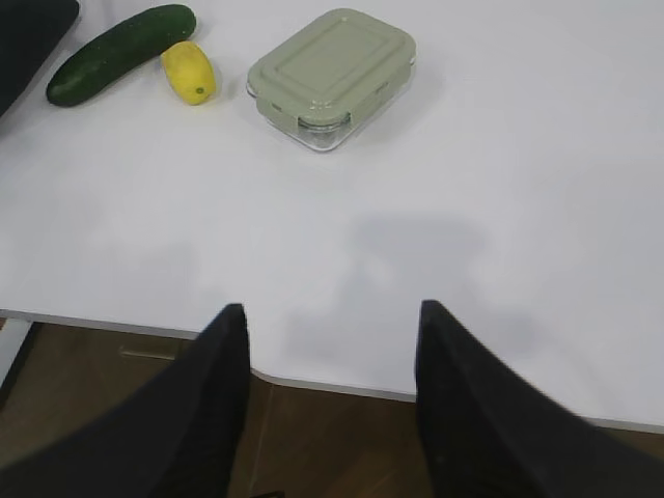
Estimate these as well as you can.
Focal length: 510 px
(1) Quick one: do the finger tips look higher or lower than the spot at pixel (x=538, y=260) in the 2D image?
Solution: lower
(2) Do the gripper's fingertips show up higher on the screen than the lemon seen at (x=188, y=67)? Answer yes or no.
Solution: no
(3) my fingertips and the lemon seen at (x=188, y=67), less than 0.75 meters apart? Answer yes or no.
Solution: yes
